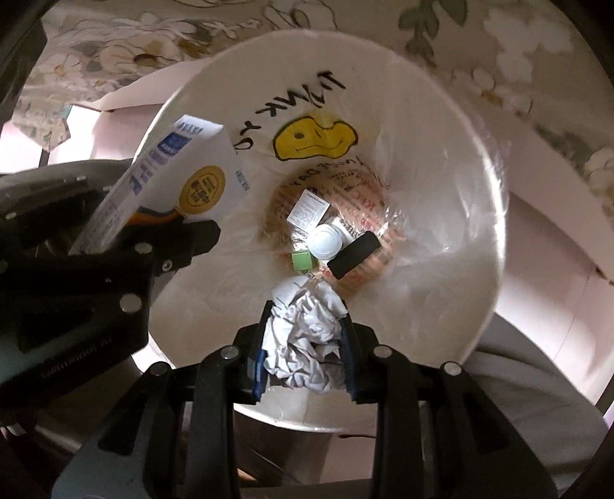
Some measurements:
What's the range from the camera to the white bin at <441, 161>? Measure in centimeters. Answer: About 11.2 centimeters.
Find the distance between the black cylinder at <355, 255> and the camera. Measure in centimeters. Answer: About 34.7 centimeters from the camera.
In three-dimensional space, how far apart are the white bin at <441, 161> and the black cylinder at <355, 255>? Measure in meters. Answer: Around 0.242 meters, point to point.
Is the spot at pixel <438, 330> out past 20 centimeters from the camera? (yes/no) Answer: no
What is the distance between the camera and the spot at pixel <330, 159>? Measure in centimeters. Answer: It's roughly 28.9 centimeters from the lens.
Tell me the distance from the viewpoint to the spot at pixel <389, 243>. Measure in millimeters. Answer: Around 334 millimeters.
